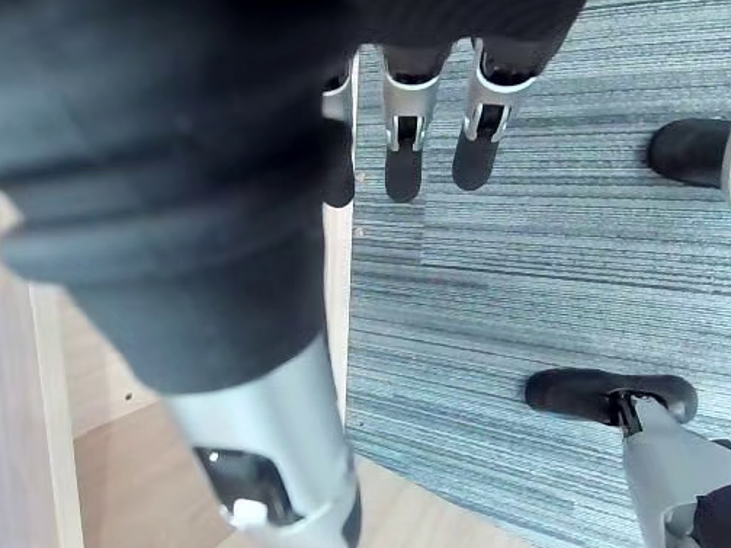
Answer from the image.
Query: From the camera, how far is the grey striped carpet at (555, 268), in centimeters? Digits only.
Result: 58.0
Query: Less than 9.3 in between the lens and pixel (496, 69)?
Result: yes
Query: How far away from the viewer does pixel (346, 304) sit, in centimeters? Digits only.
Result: 71.0
